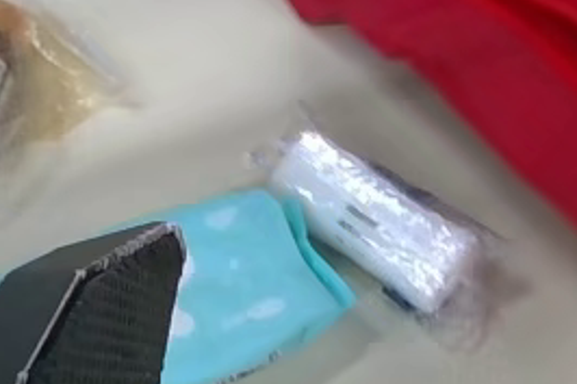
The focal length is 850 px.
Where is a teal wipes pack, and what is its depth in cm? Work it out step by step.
Position in the image: (254, 296)
Edge pixels: (204, 202), (262, 366)
Apparent size = √((262 - 204)² + (366 - 202)²) = 174 px
Physical size ≈ 5.0 cm
Depth = focal length × physical size / apparent size = 850 × 5.0 / 174 = 24.4 cm
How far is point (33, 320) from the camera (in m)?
0.070
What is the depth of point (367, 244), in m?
0.252
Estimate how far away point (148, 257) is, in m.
0.091
